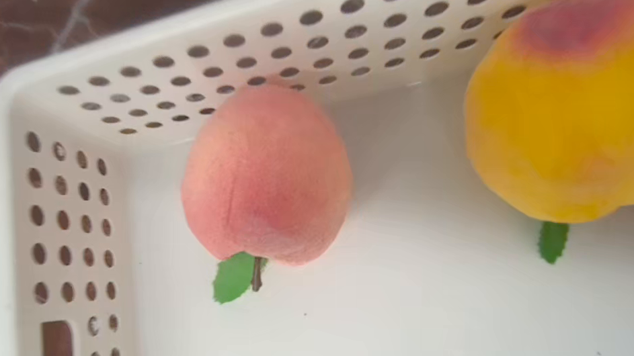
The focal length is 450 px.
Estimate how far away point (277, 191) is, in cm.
16.6
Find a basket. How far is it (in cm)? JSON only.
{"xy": [3, 231], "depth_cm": 17.4}
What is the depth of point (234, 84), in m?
0.201
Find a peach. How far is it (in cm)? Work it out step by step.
Location: (265, 177)
Edges: (234, 95), (294, 265)
Size in pixels = √((294 − 234)² + (265 − 95)²) = 180 px
Physical size ≈ 6.7 cm
Depth = focal length × physical size ÷ size in pixels = 450 × 6.7 ÷ 180 = 16.8 cm
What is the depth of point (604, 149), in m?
0.140
